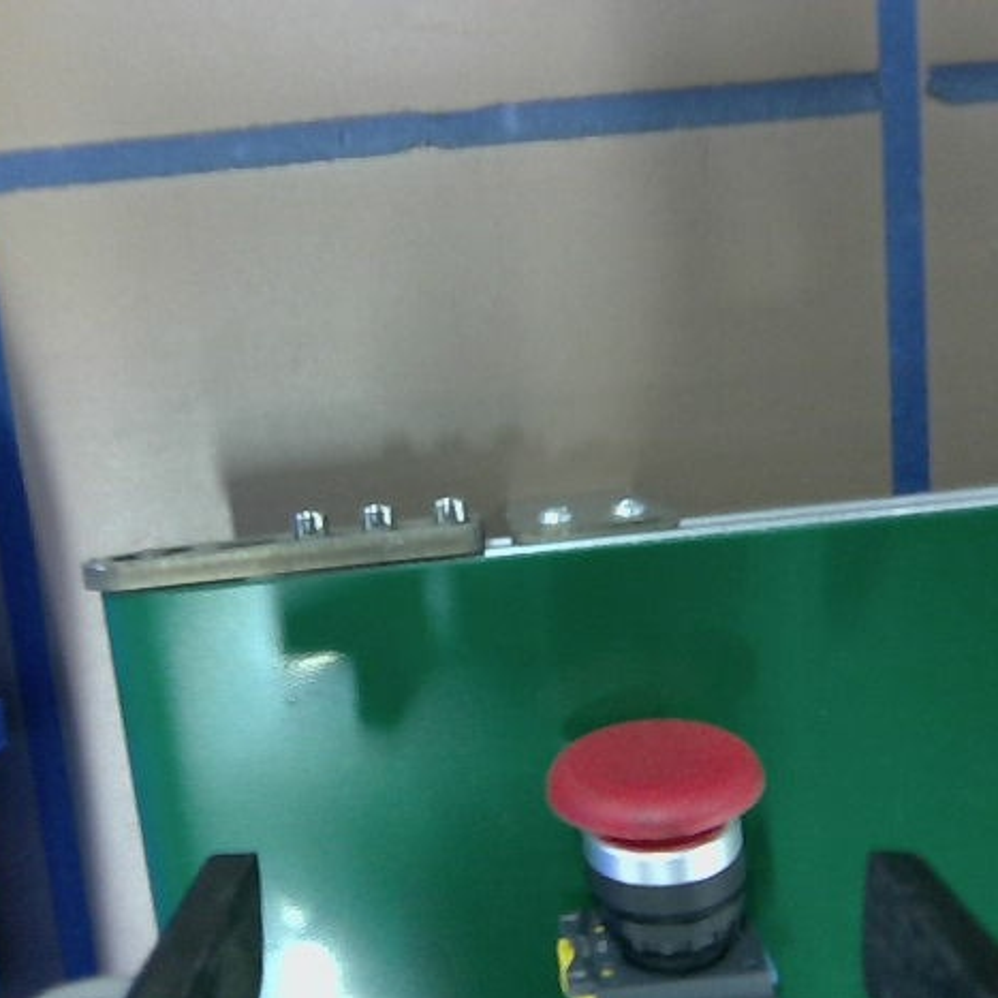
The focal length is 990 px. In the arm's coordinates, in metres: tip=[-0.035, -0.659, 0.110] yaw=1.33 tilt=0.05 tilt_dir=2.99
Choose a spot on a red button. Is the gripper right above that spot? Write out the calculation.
Red button: pixel (644, 781)
Going straight down, the gripper lands at: (559, 790)
Error right in the picture: about 0.016 m
Error up in the picture: about 0.002 m
Picture right, in the arm's axes = (cos(yaw), sin(yaw)) = (cos(1.33), sin(1.33)) = (0.238, 0.971)
Picture up, in the arm's axes = (-sin(yaw), cos(yaw)) = (-0.971, 0.238)
Move = error right * picture right + error up * picture up = 0.016 * (0.238, 0.971) + 0.002 * (-0.971, 0.238) = (0.002, 0.016) m
New position = tip + move = (-0.035, -0.659) + (0.002, 0.016) = (-0.033, -0.643) m
Distance to move = sqrt(0.002^2 + 0.016^2) = 0.016 m
Lined up (within 0.02 m)? 0.016 < 0.02, so yes
